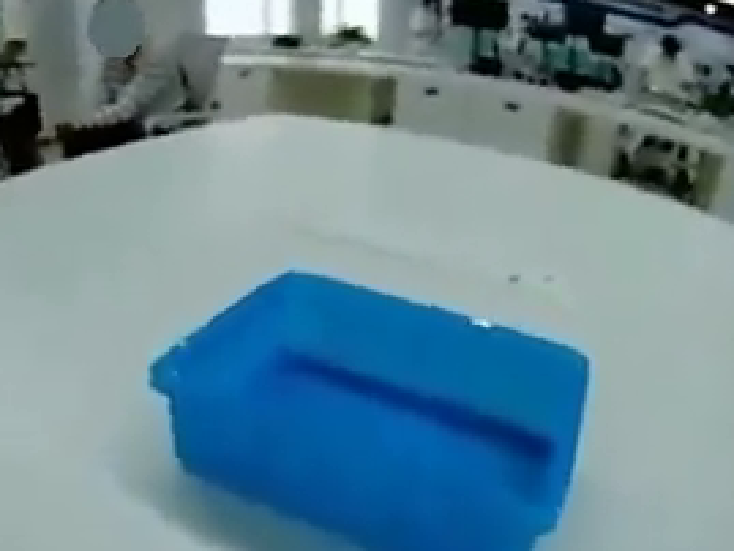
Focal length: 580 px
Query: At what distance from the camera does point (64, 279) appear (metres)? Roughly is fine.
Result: around 0.40 metres
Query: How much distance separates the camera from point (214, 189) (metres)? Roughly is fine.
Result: around 0.64 metres
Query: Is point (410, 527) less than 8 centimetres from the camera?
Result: no
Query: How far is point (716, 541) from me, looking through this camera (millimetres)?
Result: around 221 millimetres
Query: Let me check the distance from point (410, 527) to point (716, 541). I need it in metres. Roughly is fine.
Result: around 0.16 metres
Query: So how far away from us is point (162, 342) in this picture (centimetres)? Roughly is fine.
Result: around 33 centimetres
